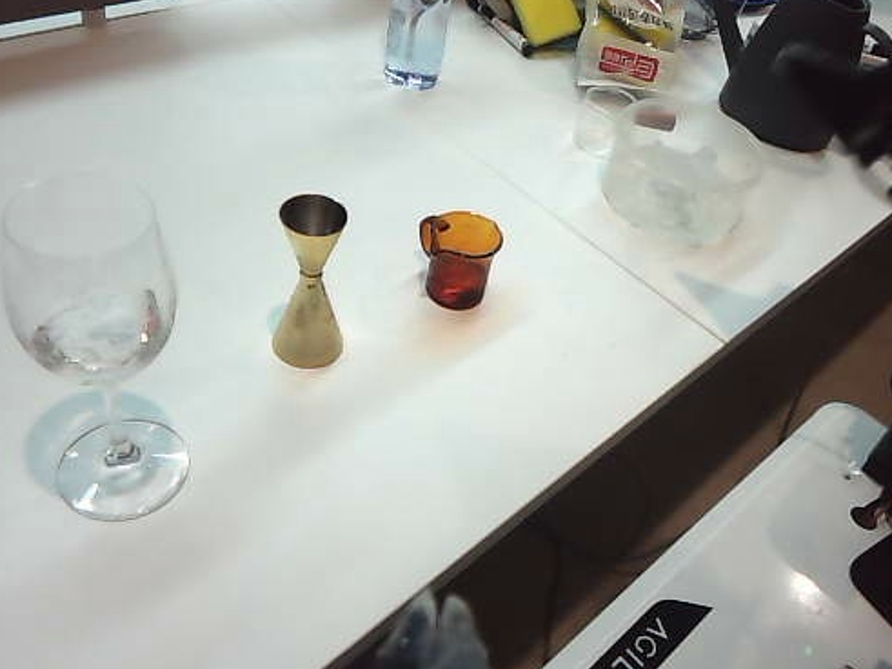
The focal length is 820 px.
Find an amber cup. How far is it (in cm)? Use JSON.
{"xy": [460, 244], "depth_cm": 66.9}
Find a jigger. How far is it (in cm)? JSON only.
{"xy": [307, 337], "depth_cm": 58.8}
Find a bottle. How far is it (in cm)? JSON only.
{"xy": [416, 17], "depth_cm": 86.1}
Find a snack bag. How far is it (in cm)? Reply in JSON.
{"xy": [634, 0], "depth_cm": 95.1}
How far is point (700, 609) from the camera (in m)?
0.534
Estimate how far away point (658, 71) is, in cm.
95.7
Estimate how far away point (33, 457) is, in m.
0.508
